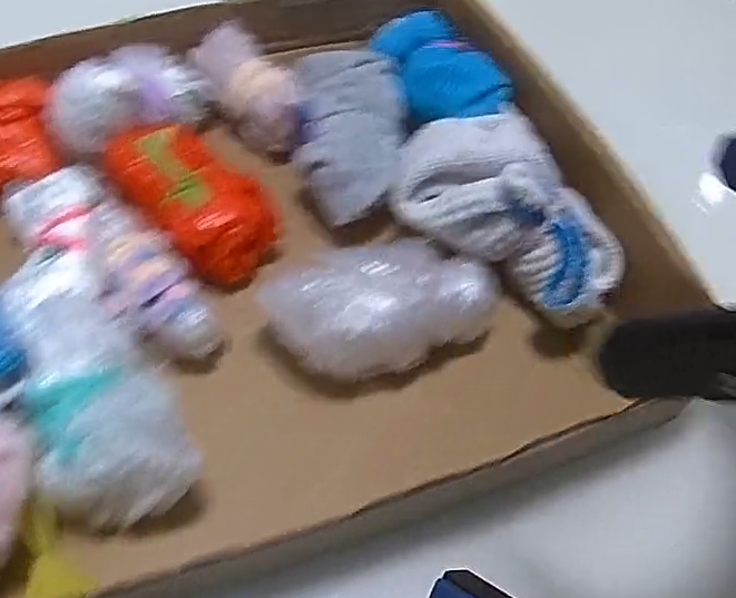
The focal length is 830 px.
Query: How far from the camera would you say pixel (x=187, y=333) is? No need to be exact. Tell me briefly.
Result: Somewhere near 0.26 meters.
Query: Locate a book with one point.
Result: This photo doesn't show any book.
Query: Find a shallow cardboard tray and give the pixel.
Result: (x=395, y=456)
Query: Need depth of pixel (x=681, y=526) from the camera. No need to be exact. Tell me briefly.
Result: Somewhere near 0.27 meters.
